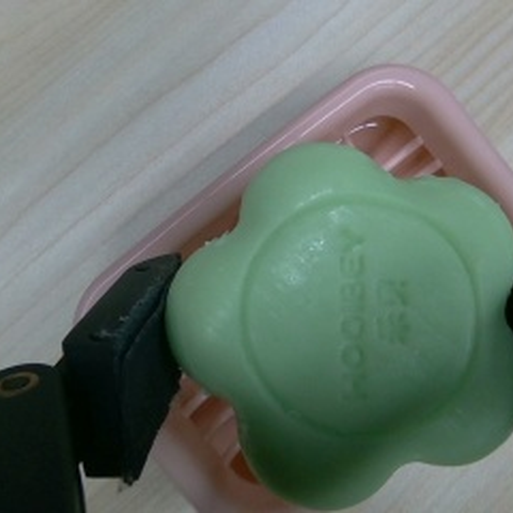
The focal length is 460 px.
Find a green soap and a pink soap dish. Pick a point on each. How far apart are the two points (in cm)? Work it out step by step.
Green soap: at (338, 328), depth ≈ 7.3 cm
Pink soap dish: at (392, 114), depth ≈ 13.8 cm
Offset across the image ≈ 5.8 cm
Depth offset = 13.8 - 7.3 = 6.5 cm
Distance = sqrt(offset across the image^2 + depth offset^2) = sqrt(5.8^2 + 6.5^2) = 8.7 cm
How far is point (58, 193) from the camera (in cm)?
14.8
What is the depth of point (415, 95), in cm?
13.0
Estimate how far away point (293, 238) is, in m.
0.072
